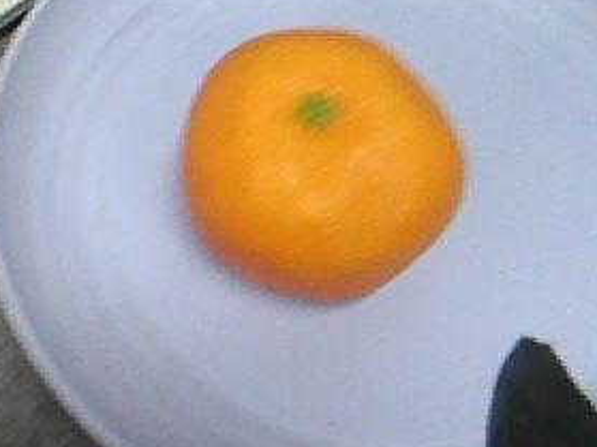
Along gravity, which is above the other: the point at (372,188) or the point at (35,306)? the point at (372,188)
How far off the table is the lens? approx. 27.7 centimeters
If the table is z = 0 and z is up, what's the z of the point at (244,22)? approx. 0.0 centimeters
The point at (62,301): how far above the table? approx. 1.7 centimeters
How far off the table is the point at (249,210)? approx. 5.0 centimeters
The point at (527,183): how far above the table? approx. 0.0 centimeters
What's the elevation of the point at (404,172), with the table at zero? approx. 5.6 centimeters
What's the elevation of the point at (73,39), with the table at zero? approx. 1.9 centimeters
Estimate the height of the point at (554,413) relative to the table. approx. 18.4 centimeters
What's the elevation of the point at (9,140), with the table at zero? approx. 2.5 centimeters
